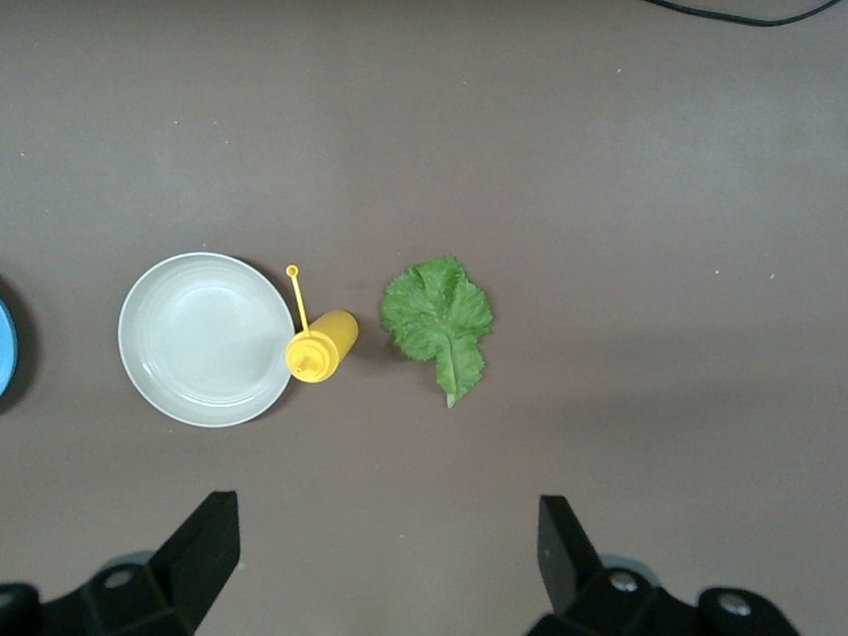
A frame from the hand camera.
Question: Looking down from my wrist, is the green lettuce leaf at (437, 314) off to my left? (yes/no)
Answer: no

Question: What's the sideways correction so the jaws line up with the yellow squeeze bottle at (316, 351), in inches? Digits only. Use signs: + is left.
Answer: 3.2

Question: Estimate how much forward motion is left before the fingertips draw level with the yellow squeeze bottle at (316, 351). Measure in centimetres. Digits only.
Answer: 27.7

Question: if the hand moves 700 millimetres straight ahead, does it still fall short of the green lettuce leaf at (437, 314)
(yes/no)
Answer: no

